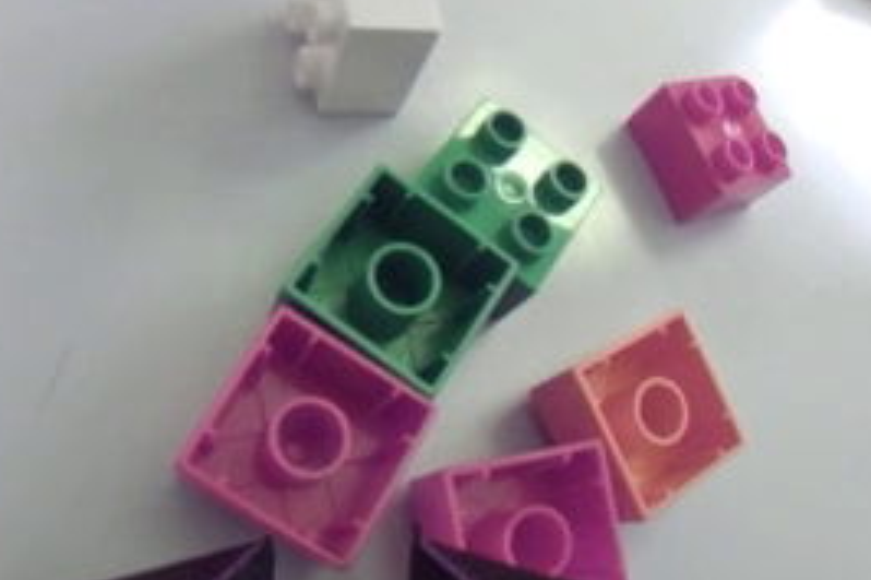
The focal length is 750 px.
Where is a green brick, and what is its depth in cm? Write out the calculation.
Location: (404, 280)
Opposite edges: (329, 229), (475, 329)
Apparent span = sqrt((475 - 329)^2 + (329 - 229)^2) = 177 px
True span ≈ 3.2 cm
Distance = focal length * true span / apparent span = 750 * 3.2 / 177 = 13.6 cm
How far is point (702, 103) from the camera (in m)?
0.155
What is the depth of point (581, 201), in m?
0.144
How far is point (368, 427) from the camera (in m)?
0.124
